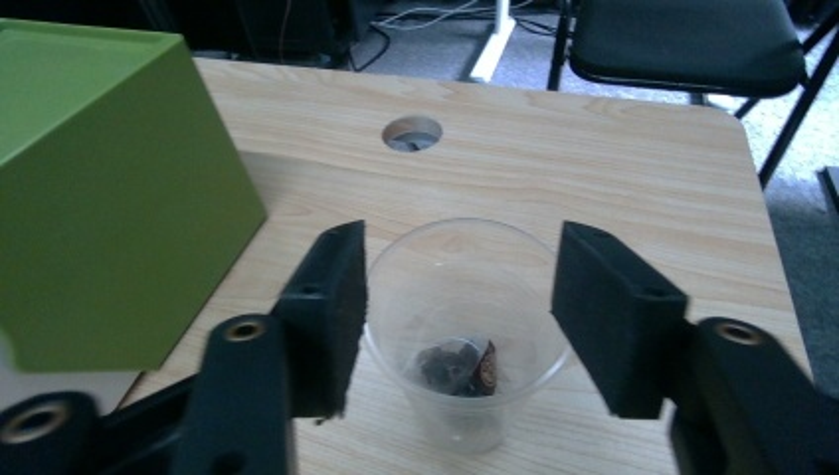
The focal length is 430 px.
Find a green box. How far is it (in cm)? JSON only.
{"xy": [131, 212], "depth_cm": 19.7}
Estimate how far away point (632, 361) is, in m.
0.074
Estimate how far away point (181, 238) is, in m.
0.229
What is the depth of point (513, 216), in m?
0.284
